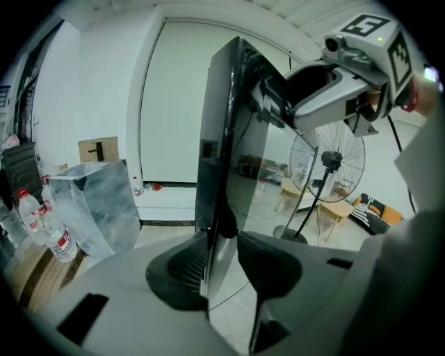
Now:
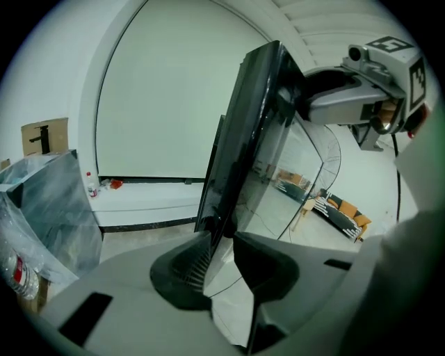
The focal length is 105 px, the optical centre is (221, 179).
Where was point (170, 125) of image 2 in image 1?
[198, 139]
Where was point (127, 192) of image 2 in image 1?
[165, 193]
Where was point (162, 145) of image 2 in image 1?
[193, 156]
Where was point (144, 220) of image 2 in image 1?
[177, 217]
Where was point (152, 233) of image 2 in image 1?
[183, 229]
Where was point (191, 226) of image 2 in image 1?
hidden
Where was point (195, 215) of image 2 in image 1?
hidden
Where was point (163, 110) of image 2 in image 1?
[191, 128]
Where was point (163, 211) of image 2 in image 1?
[193, 211]
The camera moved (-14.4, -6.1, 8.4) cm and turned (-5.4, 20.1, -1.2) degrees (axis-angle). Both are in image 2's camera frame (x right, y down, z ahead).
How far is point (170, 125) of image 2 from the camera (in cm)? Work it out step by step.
Same point in image 1: (198, 139)
Lens distortion: too large to triangulate
Depth ~ 78.6 cm
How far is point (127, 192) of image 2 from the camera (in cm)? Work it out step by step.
Same point in image 1: (165, 193)
Lens distortion: too large to triangulate
Depth ~ 77.1 cm
